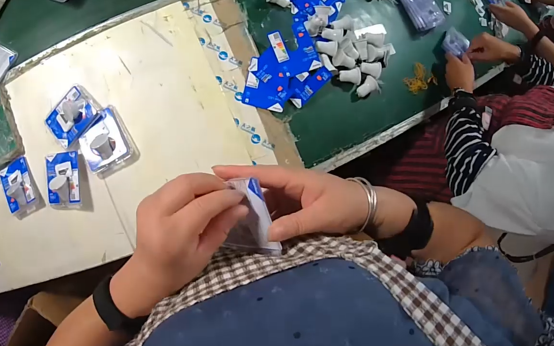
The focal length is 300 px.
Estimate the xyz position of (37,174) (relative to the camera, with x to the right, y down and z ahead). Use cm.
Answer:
(-42.1, 1.5, 40.2)

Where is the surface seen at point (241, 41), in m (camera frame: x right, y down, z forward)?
(-0.058, -0.236, 0.495)

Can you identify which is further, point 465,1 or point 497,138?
point 465,1

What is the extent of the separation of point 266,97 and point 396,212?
31.5 centimetres

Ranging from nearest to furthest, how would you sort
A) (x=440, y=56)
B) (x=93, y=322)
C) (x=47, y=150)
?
(x=93, y=322) → (x=47, y=150) → (x=440, y=56)

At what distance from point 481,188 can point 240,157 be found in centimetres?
42.7

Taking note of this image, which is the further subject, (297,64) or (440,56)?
(440,56)

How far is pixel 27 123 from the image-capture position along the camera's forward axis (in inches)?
15.46

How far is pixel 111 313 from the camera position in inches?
9.25

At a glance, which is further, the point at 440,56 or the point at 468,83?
the point at 440,56

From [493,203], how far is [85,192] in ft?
2.304

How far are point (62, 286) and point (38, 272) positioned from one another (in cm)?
5.5

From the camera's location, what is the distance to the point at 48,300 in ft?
1.346

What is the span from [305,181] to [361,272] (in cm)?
10.0

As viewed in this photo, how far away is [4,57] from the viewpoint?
36.1 centimetres

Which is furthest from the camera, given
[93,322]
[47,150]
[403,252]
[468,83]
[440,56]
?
[440,56]

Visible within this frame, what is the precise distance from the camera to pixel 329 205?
251 millimetres

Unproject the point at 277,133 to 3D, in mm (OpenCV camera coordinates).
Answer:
(0, -69, 522)

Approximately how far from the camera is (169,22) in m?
0.455

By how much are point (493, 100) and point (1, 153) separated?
102.9cm

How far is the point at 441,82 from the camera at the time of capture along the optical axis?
0.634m

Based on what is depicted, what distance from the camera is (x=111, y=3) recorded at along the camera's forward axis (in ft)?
1.408

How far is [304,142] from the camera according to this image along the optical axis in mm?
540
